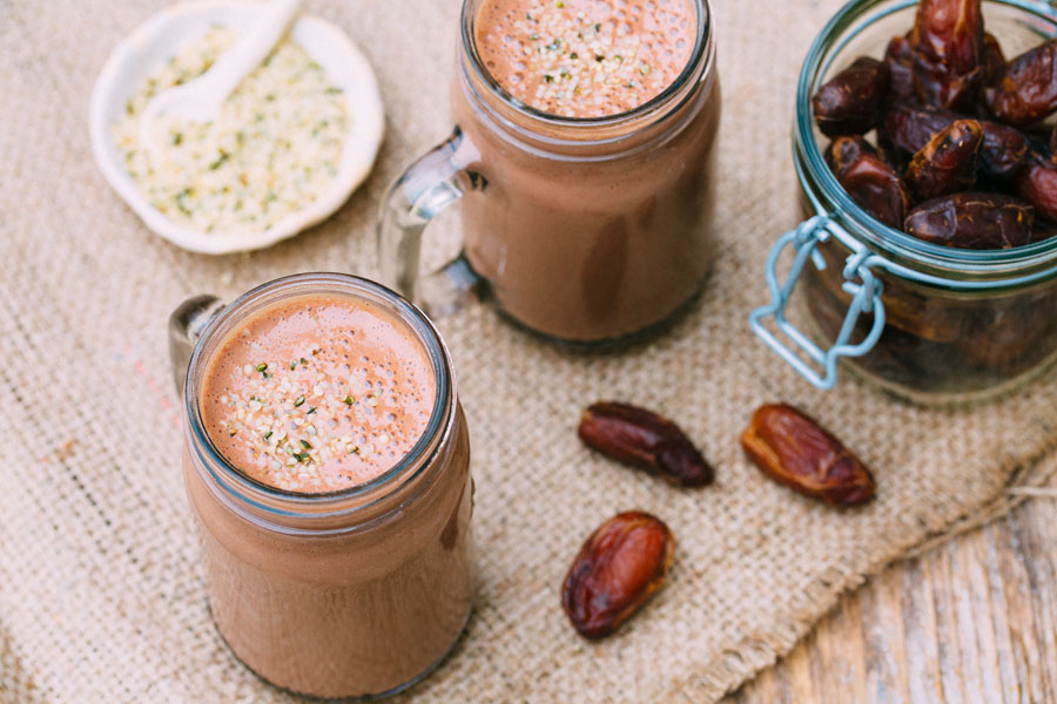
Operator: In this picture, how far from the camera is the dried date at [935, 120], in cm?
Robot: 52.6 cm or so.
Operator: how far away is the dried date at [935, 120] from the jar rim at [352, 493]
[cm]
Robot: Approximately 20.2 cm.
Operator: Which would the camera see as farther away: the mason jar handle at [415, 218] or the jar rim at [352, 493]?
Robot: It's the mason jar handle.
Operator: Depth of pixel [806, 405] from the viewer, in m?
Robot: Somewhere near 0.586 m.
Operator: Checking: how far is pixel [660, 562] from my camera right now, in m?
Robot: It's about 0.550 m away.
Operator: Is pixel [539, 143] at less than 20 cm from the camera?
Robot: No
